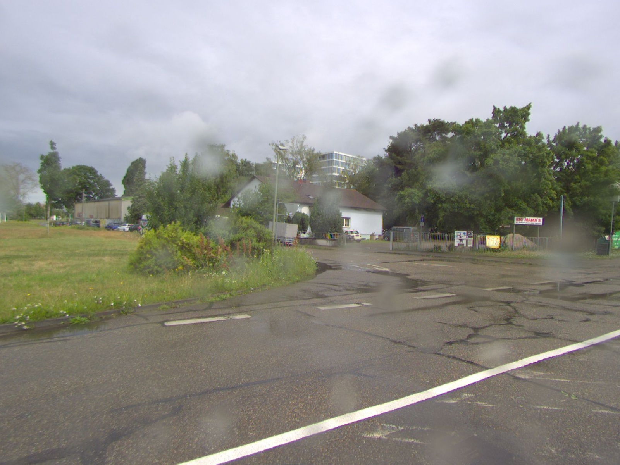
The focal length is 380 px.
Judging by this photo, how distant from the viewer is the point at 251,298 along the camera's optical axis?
10164mm

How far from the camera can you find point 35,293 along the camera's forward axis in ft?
22.6

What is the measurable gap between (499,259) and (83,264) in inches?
819

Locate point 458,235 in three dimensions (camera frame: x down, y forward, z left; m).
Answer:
(0.19, 26.29, -10.04)

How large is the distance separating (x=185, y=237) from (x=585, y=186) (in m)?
30.4

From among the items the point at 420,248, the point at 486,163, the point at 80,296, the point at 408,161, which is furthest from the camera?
the point at 408,161

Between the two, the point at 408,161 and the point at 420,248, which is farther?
the point at 408,161

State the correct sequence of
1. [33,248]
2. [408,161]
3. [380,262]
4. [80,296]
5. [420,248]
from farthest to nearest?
[408,161] → [420,248] → [380,262] → [33,248] → [80,296]

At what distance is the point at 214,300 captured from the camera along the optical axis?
29.2ft

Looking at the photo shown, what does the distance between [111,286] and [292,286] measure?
659 centimetres

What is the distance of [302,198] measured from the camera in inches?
1821

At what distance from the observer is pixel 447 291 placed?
1048 centimetres

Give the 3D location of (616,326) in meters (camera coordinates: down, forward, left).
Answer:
(1.57, 6.82, -5.30)

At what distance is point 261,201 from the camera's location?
40658mm

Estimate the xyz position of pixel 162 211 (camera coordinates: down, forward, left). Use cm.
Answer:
(-71, 1321, 519)

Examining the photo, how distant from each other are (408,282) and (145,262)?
72.1 ft

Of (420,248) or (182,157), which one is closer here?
(182,157)

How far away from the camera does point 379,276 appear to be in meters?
13.3

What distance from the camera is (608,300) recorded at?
32.2ft

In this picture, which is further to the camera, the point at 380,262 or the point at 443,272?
the point at 380,262

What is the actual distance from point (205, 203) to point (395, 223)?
173ft

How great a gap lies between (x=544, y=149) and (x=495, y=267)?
1232 centimetres

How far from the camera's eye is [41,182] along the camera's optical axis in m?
26.0
